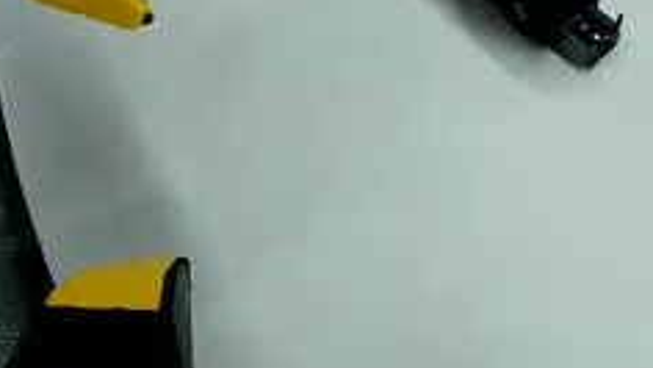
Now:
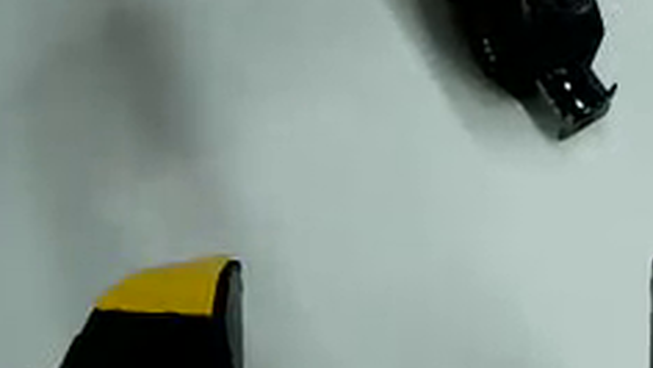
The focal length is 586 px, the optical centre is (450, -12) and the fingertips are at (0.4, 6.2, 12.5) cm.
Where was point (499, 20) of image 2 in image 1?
out of view
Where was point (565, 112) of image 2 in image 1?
[589, 44]
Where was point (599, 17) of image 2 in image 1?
out of view
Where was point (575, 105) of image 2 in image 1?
[594, 38]
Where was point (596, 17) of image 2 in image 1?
out of view
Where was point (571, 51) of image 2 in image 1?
out of view
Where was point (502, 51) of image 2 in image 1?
[531, 10]
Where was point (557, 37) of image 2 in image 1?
out of view
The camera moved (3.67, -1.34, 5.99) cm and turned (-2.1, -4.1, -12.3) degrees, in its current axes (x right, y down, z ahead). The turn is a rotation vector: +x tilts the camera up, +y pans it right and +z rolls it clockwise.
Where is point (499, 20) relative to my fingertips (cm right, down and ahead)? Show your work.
Same point in image 1: out of view, so can't triangulate
Depth ≈ 20.6 cm
Right of the camera = (x − centre x) × depth / focal length = (499 − 450) × 20.6 / 586 = 1.7 cm
Down from the camera = (y − centre y) × depth / focal length = (20 − (-12)) × 20.6 / 586 = 1.1 cm
From the fingertips = (right, down, depth) − fingertips = (1.7, 1.1, 20.6) − (0.4, 6.2, 12.5) = (1.3, -5.1, 8.1) cm
Between the fingers? no
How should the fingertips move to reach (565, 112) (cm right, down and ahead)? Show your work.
Same point in image 1: (589, 44)
Lens distortion: small
Without the rotation = (589, 44) rotated by (2.1, 4.1, 12.3) degrees = (620, 57)
Shift in x = 620 − 565 = 55 px
Pixels from centre = 620 − 450 = 170 px
Depth = (focal length × move right − pixels from centre × move ahead) / shift = (586 × 3.67 − 170 × 5.99) / 55 = (2150.62 − 1018.3) / 55 = 1132.32 / 55 = 20.6 cm
Right of the camera = (x − centre x) × depth / focal length = (565 − 450) × 20.6 / 586 = 4.0 cm
Down from the camera = (y − centre y) × depth / focal length = (112 − (-12)) × 20.6 / 586 = 4.4 cm
From the fingertips = (right, down, depth) − fingertips = (4.0, 4.4, 20.6) − (0.4, 6.2, 12.5) = (3.6, -1.8, 8.1) cm
Between the fingers? no
